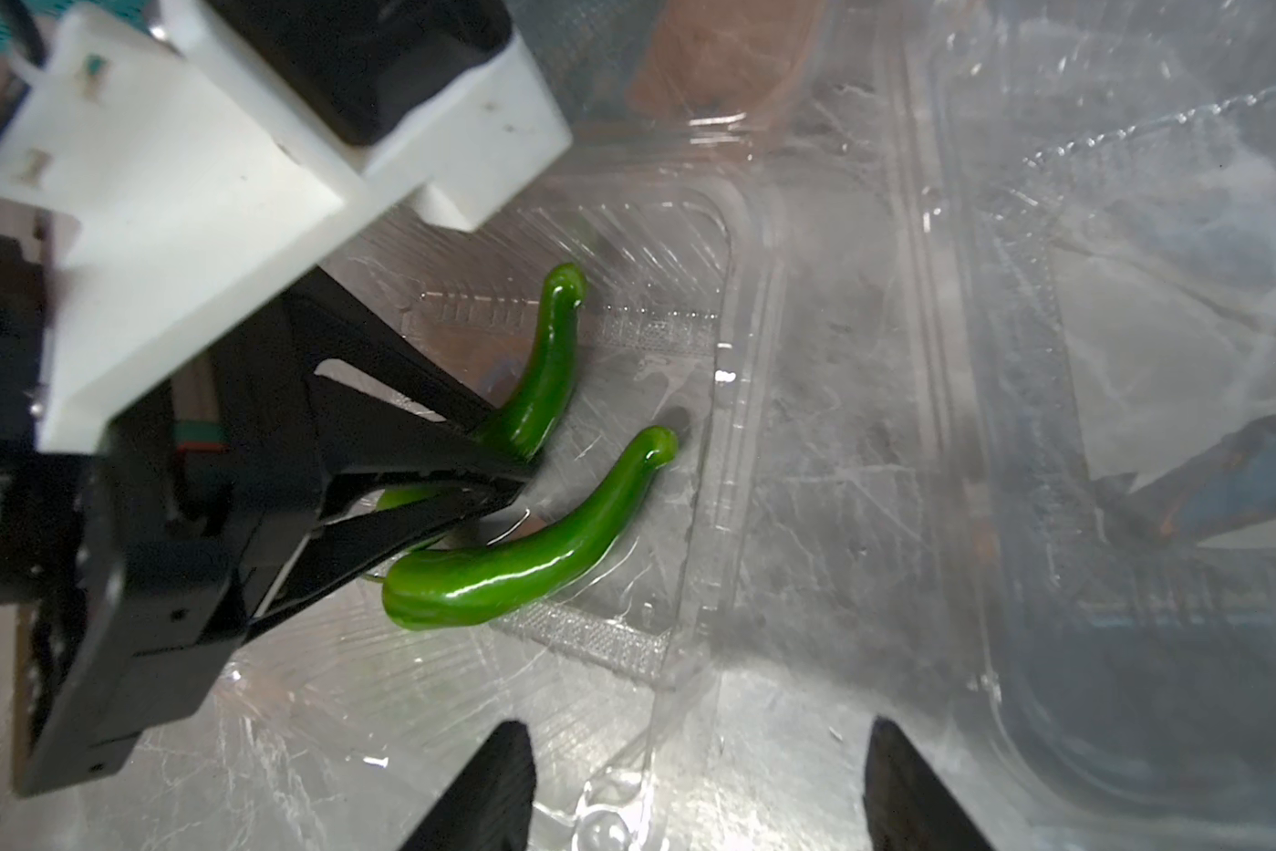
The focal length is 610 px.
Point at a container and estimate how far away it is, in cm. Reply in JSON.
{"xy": [1245, 88], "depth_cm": 13.6}
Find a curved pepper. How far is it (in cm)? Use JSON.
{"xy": [442, 586], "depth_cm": 17.8}
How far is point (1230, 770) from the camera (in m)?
0.12
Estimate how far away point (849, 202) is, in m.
0.17
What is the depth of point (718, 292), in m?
0.18
